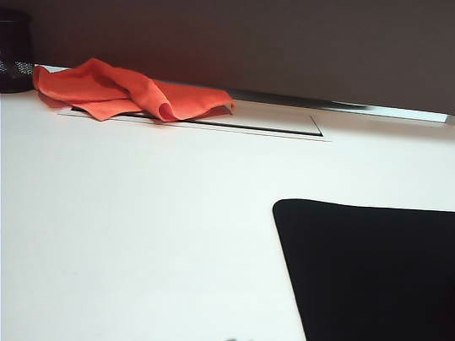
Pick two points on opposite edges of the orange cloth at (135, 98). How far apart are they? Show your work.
Real span ≈ 26.2 cm
Endpoints: (33, 73), (208, 117)
Span in pixels = √((208 − 33)² + (117 − 73)²) = 180 px
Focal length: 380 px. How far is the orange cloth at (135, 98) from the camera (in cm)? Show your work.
Distance = focal length × real span / span in pixels = 380 × 26.2 / 180 = 55.3 cm
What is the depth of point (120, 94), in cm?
58.8
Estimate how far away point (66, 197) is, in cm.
36.9
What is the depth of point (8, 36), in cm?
52.3
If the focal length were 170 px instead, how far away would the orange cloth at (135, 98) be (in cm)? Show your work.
Distance = focal length × real span / span in pixels = 170 × 26.2 / 180 = 24.7 cm
